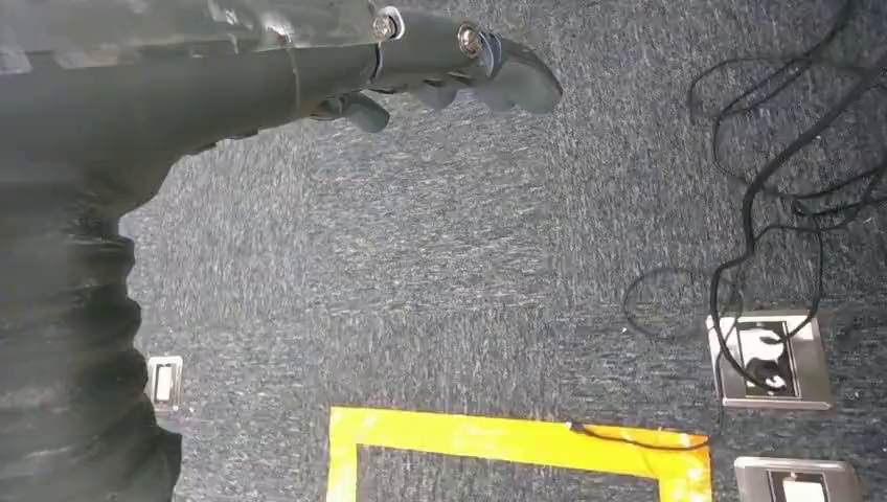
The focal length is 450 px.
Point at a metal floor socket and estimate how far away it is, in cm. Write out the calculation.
Location: (790, 365)
Endpoints: (763, 311), (775, 407)
Apparent span = √((775 - 763)² + (407 - 311)²) = 97 px
True span ≈ 11.1 cm
Distance = focal length · true span / apparent span = 450 · 11.1 / 97 = 51.5 cm
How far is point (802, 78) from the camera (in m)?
0.561
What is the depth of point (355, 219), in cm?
83.6
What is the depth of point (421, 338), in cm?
73.4
